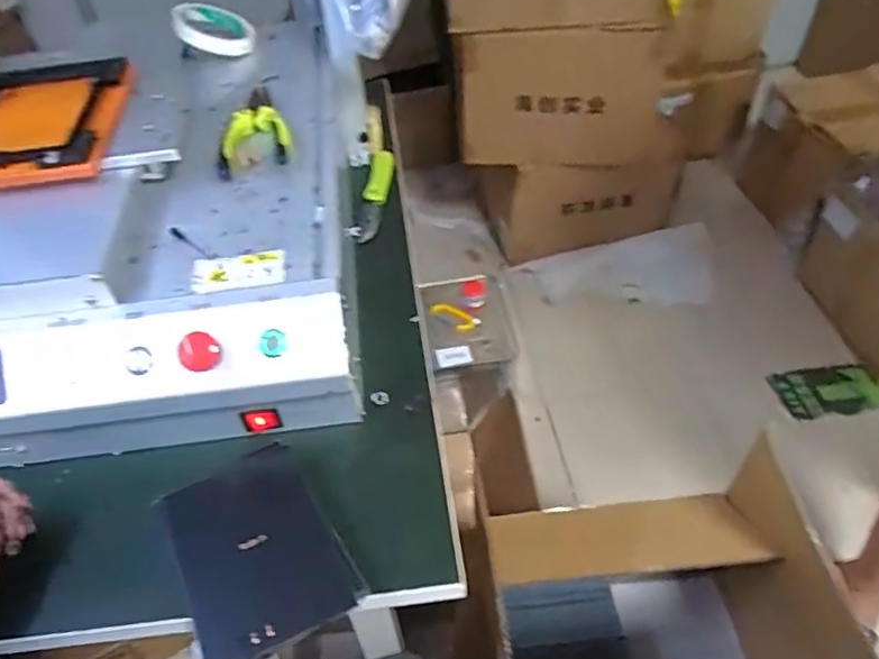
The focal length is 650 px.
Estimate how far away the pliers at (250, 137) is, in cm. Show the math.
Edges: (264, 86), (223, 179)
Actual size across the view: about 9.6 cm
Size in pixels = sqrt((264 - 223)^2 + (179 - 86)^2) = 102 px
Distance = focal length * actual size / size in pixels = 650 * 9.6 / 102 = 61.2 cm
